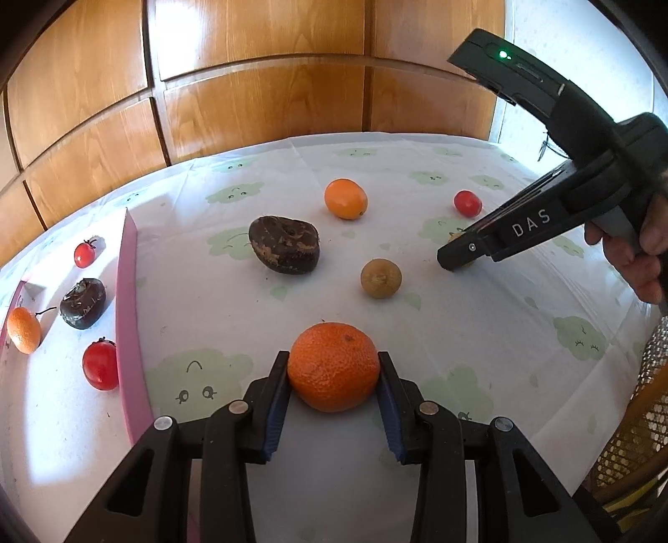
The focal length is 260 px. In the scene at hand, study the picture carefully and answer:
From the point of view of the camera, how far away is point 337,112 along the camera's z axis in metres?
0.40

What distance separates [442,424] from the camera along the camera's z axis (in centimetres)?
6.5

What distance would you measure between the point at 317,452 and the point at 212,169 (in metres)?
0.36

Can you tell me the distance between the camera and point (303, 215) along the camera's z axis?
222 millimetres

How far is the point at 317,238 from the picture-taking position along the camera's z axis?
0.564ft

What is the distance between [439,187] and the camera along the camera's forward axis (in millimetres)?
273

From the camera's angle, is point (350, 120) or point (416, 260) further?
point (350, 120)

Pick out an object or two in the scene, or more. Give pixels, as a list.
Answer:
- woven cane chair (639, 422)

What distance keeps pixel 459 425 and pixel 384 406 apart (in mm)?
32

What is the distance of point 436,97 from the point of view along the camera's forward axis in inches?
16.15

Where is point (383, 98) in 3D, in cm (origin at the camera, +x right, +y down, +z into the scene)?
(10.1, -38.1, 39.6)

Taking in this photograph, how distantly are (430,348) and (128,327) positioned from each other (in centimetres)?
17.7

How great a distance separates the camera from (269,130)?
39.0 cm

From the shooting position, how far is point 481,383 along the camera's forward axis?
0.381 feet

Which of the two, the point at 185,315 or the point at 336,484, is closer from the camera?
the point at 336,484

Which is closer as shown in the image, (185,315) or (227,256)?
(185,315)

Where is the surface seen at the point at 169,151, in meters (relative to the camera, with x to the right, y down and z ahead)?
(-0.296, -0.253, 0.347)

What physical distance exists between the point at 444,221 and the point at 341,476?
0.22m
